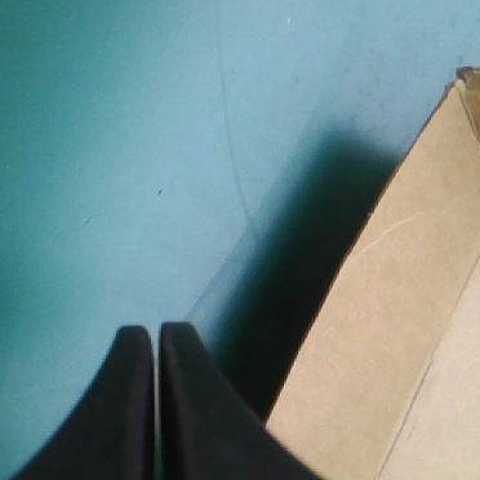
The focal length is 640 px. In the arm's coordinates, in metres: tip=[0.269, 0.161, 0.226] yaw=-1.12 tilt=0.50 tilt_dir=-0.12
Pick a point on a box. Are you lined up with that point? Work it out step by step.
Box: at (389, 340)
Where the gripper would land: (49, 301)
Error right in the picture ≈ 0.156 m
Error up in the picture ≈ -0.024 m
Picture right, in the arm's axes = (cos(yaw), sin(yaw)) = (cos(-1.12), sin(-1.12)) = (0.436, -0.900)
Picture up, in the arm's axes = (-sin(yaw), cos(yaw)) = (0.900, 0.436)
Move = error right × picture right + error up × picture up = 0.156 × (0.436, -0.900) + (-0.024) × (0.900, 0.436) = (0.046, -0.151) m
Goal = tip + move = (0.269, 0.161) + (0.046, -0.151) = (0.315, 0.010) m
Length of the move = √(0.046² + (-0.151)²) = 0.158 m
Lined up (within 0.02 m)? 0.158 ≥ 0.02, so no
